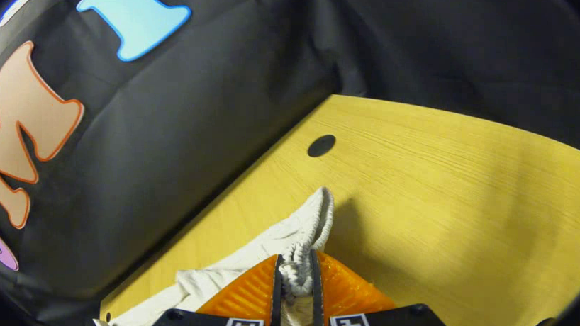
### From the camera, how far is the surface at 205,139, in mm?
Close to 404 mm.

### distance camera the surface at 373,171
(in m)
I'd say 0.281 m.

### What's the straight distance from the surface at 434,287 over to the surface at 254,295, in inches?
~6.0 in

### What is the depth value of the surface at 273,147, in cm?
Roughly 49.0 cm from the viewpoint.

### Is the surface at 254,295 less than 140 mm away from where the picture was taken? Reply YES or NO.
YES

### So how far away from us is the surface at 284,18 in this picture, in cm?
40.1 cm.

